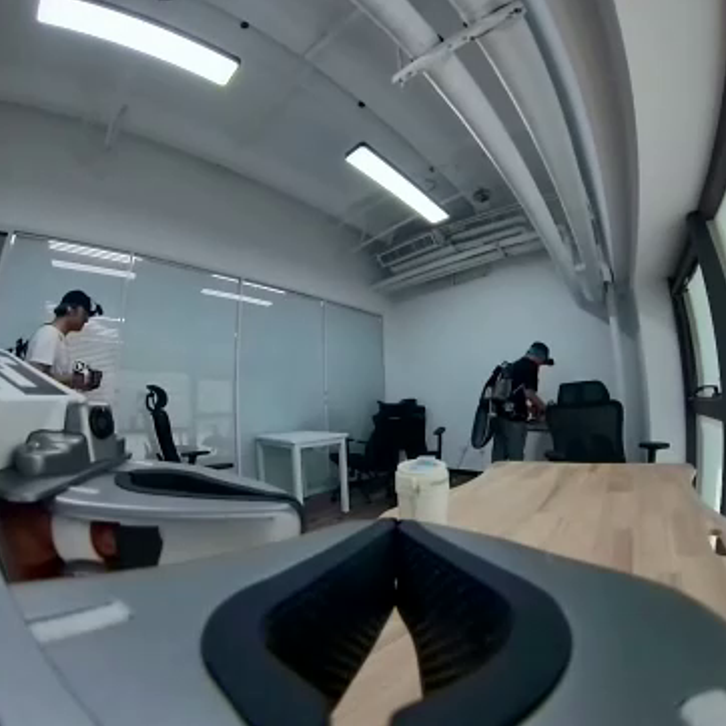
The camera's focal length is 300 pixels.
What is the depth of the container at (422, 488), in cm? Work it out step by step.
True size ≈ 8.4 cm
Edges: (396, 490), (448, 490)
Size in pixels = 448 − 396 = 52 px
Depth = focal length × true size ÷ size in pixels = 300 × 8.4 ÷ 52 = 48.5 cm
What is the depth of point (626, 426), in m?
2.370
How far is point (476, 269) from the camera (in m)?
3.869
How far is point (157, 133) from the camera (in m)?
1.877
